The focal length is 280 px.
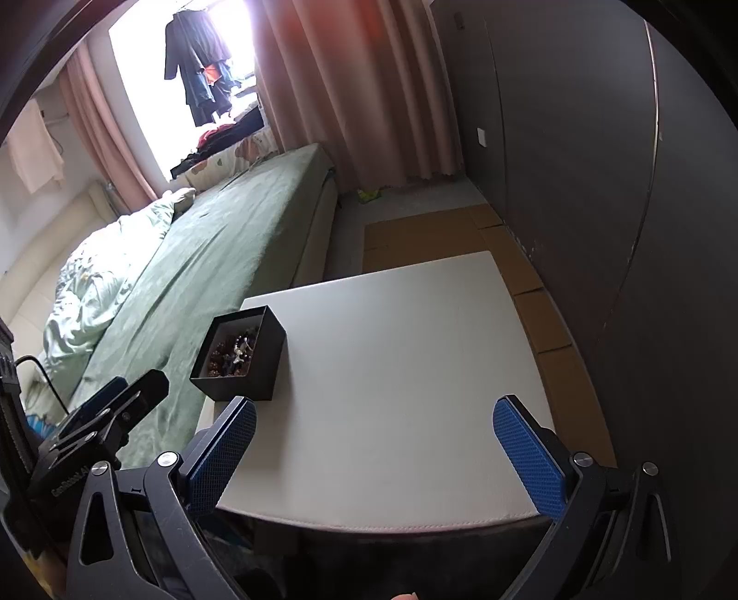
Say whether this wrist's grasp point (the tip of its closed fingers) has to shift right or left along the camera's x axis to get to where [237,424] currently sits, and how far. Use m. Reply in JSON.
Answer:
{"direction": "left", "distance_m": 0.050}

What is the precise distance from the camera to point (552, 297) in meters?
0.82

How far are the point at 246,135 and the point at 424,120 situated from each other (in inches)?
43.82

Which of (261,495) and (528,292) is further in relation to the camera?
(528,292)

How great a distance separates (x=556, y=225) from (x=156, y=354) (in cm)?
108.0

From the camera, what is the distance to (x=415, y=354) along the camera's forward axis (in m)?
0.33

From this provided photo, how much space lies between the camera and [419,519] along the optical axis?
202mm

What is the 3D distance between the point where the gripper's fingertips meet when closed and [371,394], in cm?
18.3

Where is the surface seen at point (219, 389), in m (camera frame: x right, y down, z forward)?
(-0.196, 0.091, 0.319)

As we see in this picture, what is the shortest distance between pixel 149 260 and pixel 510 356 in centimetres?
140.7

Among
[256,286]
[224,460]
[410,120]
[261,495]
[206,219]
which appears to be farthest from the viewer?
[410,120]

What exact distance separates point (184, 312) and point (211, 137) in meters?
1.76

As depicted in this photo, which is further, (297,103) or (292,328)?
(297,103)

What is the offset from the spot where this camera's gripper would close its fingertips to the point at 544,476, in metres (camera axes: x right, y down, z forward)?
(0.049, 0.009, -0.067)

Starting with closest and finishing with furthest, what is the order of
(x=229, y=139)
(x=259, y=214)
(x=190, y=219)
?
(x=259, y=214) < (x=190, y=219) < (x=229, y=139)

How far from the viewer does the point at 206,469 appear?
0.07 metres

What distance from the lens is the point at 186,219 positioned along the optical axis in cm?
119.3

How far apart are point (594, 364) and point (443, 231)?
87.2cm

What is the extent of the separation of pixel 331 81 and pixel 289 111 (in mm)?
315

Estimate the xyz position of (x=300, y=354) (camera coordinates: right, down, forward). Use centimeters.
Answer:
(-9.8, 4.9, 37.3)

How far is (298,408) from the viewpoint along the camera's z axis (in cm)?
31.5

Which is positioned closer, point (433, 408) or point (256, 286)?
point (433, 408)

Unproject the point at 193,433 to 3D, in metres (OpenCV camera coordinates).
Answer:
(-0.259, 0.166, 0.325)

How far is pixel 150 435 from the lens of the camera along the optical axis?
13.10 inches

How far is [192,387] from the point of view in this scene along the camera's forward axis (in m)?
0.38

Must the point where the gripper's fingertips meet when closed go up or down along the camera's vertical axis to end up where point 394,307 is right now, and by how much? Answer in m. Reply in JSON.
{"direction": "up", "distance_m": 0.051}

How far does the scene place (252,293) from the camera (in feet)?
1.84
